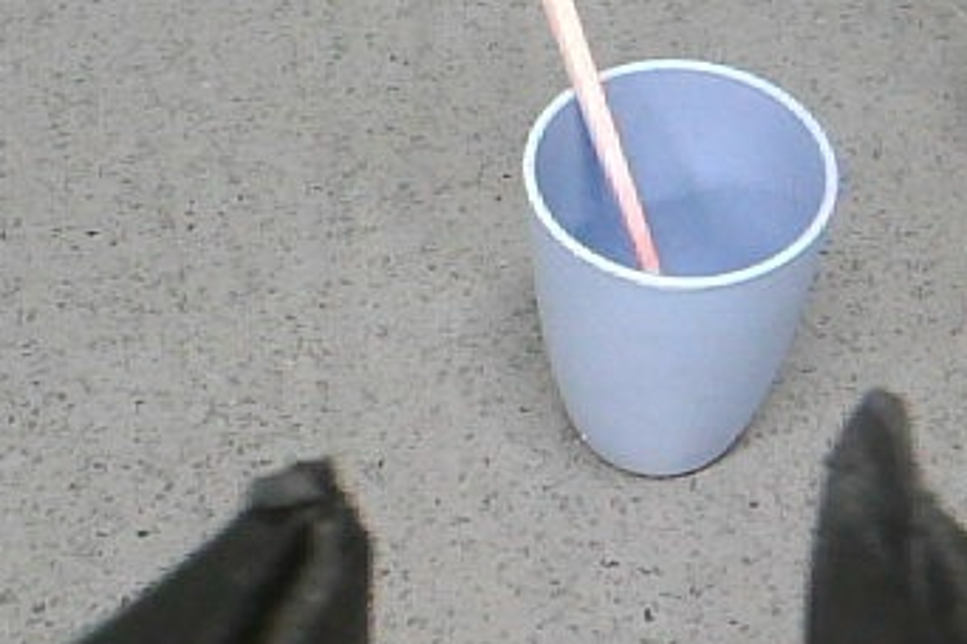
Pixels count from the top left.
(1) Would moving the blue cup left or right bring it to the horizontal centre of the image?
Options: left | right
Solution: left
(2) The gripper's maximum opening is 4 cm. Is the blue cup too wide to go between the fingers?
Options: No | Yes
Solution: Yes
